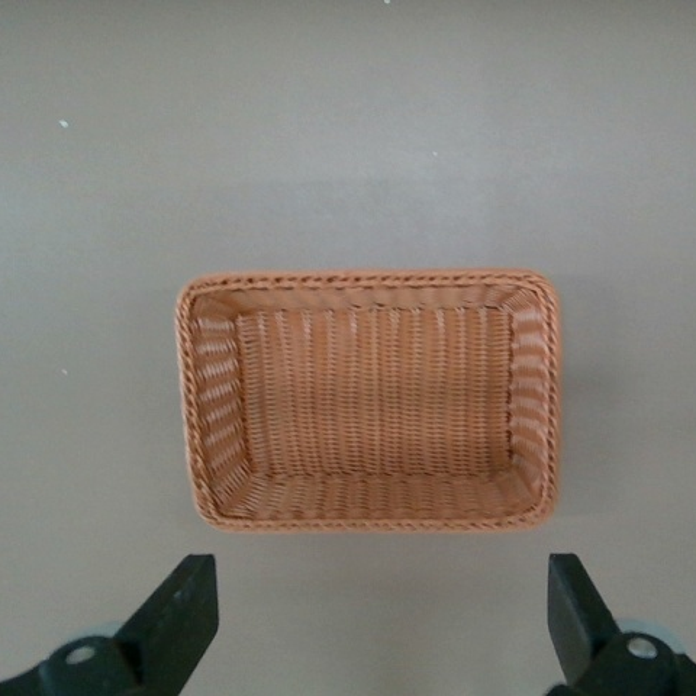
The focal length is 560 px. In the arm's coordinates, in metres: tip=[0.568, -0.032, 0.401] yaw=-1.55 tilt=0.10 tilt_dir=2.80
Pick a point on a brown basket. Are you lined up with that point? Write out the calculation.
Brown basket: pixel (358, 399)
Spot straight below the gripper: (422, 345)
Error right in the image: about -0.065 m
Error up in the image: about -0.053 m
Image right, in the arm's axes = (cos(yaw), sin(yaw)) = (cos(-1.55), sin(-1.55)) = (0.021, -1.000)
Image up, in the arm's axes = (-sin(yaw), cos(yaw)) = (1.000, 0.021)
Move = error right * image right + error up * image up = -0.065 * (0.021, -1.000) + (-0.053) * (1.000, 0.021) = (-0.054, 0.064) m
New position = tip + move = (0.568, -0.032) + (-0.054, 0.064) = (0.514, 0.032) m
Length of the move = sqrt((-0.054)^2 + 0.064^2) = 0.084 m
Lined up (within 0.02 m)? 0.084 >= 0.02, so no
